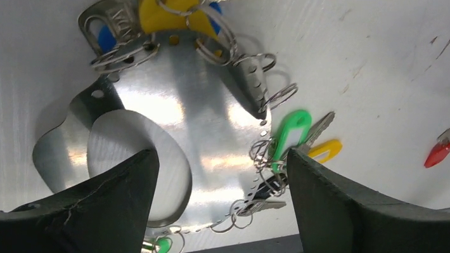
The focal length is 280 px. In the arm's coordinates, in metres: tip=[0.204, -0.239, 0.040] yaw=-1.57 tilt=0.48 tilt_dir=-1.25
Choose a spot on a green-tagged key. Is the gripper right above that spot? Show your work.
Green-tagged key: pixel (295, 125)
Where the gripper would land: (213, 143)
Offset right in the picture: about 0.054 m
Offset up in the picture: about -0.005 m, ignoring height (the point only appears above the landing spot because of the viewpoint)
Picture right, in the arm's axes = (cos(yaw), sin(yaw)) = (cos(-1.57), sin(-1.57)) = (0.001, -1.000)
Picture up, in the arm's axes = (-sin(yaw), cos(yaw)) = (1.000, 0.001)
Move = offset right * picture right + offset up * picture up = 0.054 * (0.001, -1.000) + (-0.005) * (1.000, 0.001) = (-0.005, -0.054) m
Target = tip + move = (0.204, -0.239) + (-0.005, -0.054) = (0.199, -0.293) m
Distance to move = sqrt((-0.005)^2 + (-0.054)^2) = 0.054 m
Lined up (within 0.02 m)? 0.054 >= 0.02, so no
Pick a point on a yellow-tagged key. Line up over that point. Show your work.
Yellow-tagged key: pixel (159, 19)
Where the gripper would land: (213, 143)
Offset right in the picture: about -0.020 m
Offset up in the picture: about 0.074 m
Picture right, in the arm's axes = (cos(yaw), sin(yaw)) = (cos(-1.57), sin(-1.57)) = (0.001, -1.000)
Picture up, in the arm's axes = (-sin(yaw), cos(yaw)) = (1.000, 0.001)
Move = offset right * picture right + offset up * picture up = -0.020 * (0.001, -1.000) + 0.074 * (1.000, 0.001) = (0.074, 0.020) m
Target = tip + move = (0.204, -0.239) + (0.074, 0.020) = (0.278, -0.219) m
Distance to move = sqrt(0.074^2 + 0.020^2) = 0.077 m
Lined up before the move (within 0.02 m)? 0.077 >= 0.02, so no
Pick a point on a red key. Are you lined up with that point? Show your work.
Red key: pixel (438, 153)
Where the gripper would land: (213, 143)
Offset right in the picture: about 0.250 m
Offset up in the picture: about -0.106 m
Picture right, in the arm's axes = (cos(yaw), sin(yaw)) = (cos(-1.57), sin(-1.57)) = (0.001, -1.000)
Picture up, in the arm's axes = (-sin(yaw), cos(yaw)) = (1.000, 0.001)
Move = offset right * picture right + offset up * picture up = 0.250 * (0.001, -1.000) + (-0.106) * (1.000, 0.001) = (-0.106, -0.250) m
Target = tip + move = (0.204, -0.239) + (-0.106, -0.250) = (0.098, -0.489) m
Distance to move = sqrt((-0.106)^2 + (-0.250)^2) = 0.272 m
Lined up (within 0.02 m)? 0.272 >= 0.02, so no
